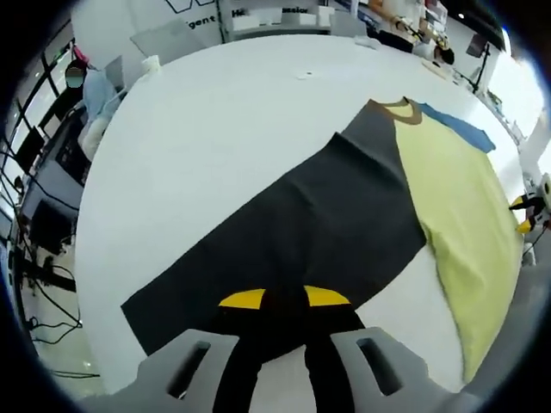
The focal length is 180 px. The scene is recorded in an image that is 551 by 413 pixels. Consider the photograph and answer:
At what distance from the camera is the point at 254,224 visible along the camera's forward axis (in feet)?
0.493

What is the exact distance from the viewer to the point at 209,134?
8.29 inches

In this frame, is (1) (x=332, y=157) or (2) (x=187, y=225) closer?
(2) (x=187, y=225)

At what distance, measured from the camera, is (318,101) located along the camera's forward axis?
24.1 cm

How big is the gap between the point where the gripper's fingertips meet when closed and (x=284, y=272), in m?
0.009

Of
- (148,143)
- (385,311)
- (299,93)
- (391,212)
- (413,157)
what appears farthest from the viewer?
(299,93)

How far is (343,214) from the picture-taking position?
0.152 meters

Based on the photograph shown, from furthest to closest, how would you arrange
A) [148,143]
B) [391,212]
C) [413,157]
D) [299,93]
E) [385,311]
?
[299,93], [148,143], [413,157], [391,212], [385,311]

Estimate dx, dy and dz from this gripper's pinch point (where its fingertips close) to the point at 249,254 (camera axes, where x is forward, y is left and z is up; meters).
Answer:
(0.014, 0.021, 0.013)

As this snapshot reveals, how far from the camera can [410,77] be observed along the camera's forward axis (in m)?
0.372

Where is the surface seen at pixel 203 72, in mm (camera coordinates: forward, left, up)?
(344, 193, 340)

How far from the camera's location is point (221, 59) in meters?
0.393

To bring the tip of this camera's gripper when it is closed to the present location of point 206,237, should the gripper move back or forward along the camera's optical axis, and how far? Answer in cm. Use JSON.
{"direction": "forward", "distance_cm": 2.2}

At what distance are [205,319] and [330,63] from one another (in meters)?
0.538

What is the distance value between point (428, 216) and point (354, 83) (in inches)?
11.67

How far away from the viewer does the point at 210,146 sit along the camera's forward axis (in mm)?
199

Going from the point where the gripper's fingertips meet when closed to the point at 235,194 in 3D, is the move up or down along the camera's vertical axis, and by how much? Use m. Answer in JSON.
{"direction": "up", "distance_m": 0.062}

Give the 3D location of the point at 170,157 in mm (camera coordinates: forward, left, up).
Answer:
(197, 139, 61)

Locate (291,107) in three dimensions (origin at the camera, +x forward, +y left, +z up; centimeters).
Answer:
(23.3, -1.7, 14.1)

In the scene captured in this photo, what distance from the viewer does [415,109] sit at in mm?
243

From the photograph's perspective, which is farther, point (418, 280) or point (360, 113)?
point (360, 113)

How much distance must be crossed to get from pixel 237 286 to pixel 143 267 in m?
0.100

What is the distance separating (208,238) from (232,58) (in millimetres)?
526

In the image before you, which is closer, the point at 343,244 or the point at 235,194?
the point at 343,244

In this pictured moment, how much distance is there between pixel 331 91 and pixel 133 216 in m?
0.342

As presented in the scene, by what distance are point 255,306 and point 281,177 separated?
0.395 feet

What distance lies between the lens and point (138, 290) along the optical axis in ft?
0.402
